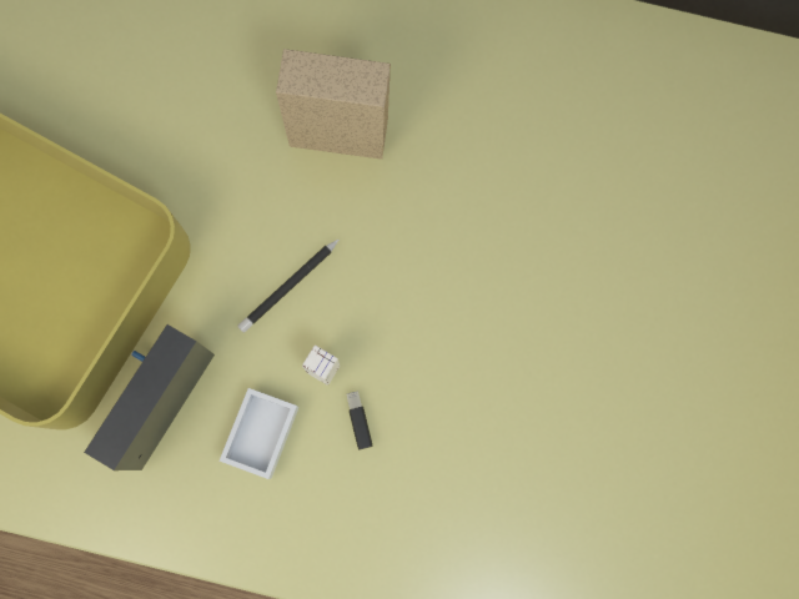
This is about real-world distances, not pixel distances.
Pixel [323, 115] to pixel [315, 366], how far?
8.9 inches
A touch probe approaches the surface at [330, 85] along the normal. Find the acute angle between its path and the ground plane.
90°
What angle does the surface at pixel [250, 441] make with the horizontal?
0°
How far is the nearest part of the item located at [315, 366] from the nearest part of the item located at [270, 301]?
2.5 inches
